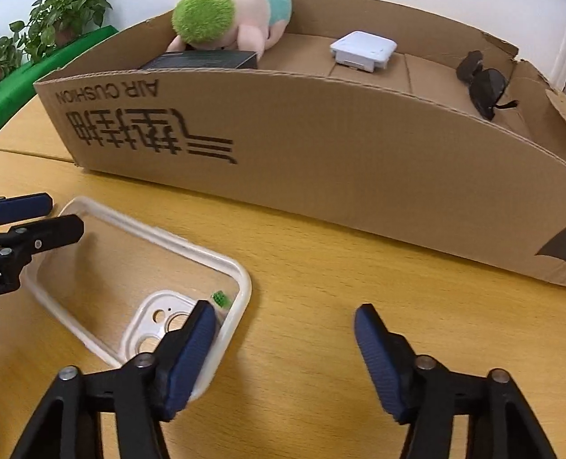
Prompt: Which of these two is further from the camera: the surface at column 264, row 170, the surface at column 340, row 6? Reply in plain English.
Response: Looks like the surface at column 340, row 6.

Prompt: what depth is the brown cardboard carton @ column 350, row 173 at
Reply in plain English.
Response: It's roughly 112 mm from the lens.

Prompt: Camera-wise, the surface at column 426, row 118 or the surface at column 423, row 279, which is closer? Reply in plain English.
Response: The surface at column 426, row 118, by the look of it.

Prompt: For the log: distance between the surface at column 249, row 106 and the brown cardboard carton @ column 350, row 173? Reply in plain English.
Response: Roughly 50 mm.

Prompt: Identify the one closer to the camera: the surface at column 189, row 169 or the surface at column 125, row 74. Reply in plain English.
Response: The closer one is the surface at column 125, row 74.

